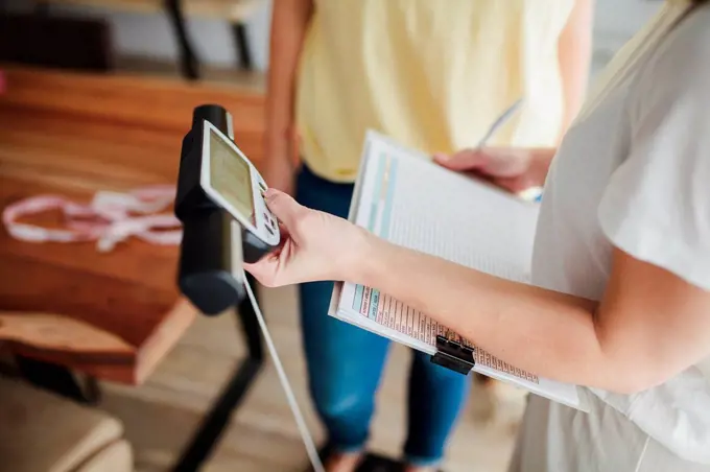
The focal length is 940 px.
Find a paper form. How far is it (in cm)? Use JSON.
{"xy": [446, 235], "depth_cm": 87.5}
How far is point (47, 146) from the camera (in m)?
1.280
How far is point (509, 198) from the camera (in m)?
0.957
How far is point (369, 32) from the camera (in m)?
0.948
